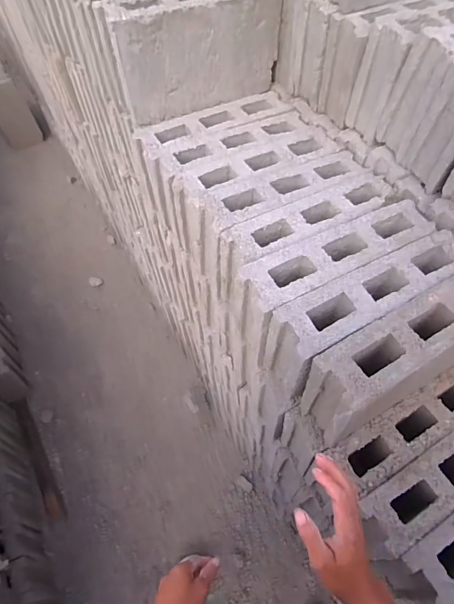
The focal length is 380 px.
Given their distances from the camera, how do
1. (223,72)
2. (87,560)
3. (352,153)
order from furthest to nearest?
(87,560), (223,72), (352,153)

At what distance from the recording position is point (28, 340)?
182.0 centimetres

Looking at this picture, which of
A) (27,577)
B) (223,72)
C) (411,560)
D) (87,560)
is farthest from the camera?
(87,560)

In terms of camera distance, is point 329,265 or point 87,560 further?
point 87,560

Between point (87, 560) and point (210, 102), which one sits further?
point (87, 560)

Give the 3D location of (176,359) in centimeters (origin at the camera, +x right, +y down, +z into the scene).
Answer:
(-22.3, 27.3, 175.0)

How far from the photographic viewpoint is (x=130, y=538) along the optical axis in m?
1.280

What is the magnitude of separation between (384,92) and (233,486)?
4.256ft

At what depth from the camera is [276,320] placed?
590 mm

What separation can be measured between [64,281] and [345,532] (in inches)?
74.92

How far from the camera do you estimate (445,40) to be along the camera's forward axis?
67.1 cm

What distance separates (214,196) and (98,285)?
140.7cm

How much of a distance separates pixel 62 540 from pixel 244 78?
5.060 ft

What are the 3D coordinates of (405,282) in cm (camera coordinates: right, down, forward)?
(30.8, -3.0, 62.8)

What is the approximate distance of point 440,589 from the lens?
0.502 meters

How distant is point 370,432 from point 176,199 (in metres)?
0.614

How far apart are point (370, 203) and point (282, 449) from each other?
0.581 metres

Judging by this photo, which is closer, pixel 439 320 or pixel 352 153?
pixel 439 320

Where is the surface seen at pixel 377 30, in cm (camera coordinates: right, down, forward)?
(29.2, -51.3, 74.4)

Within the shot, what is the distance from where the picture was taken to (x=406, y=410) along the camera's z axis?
2.250 feet

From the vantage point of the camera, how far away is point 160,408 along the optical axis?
1.589 m

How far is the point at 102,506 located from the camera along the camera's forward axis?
4.415ft

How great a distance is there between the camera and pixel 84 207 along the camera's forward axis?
242.3 centimetres
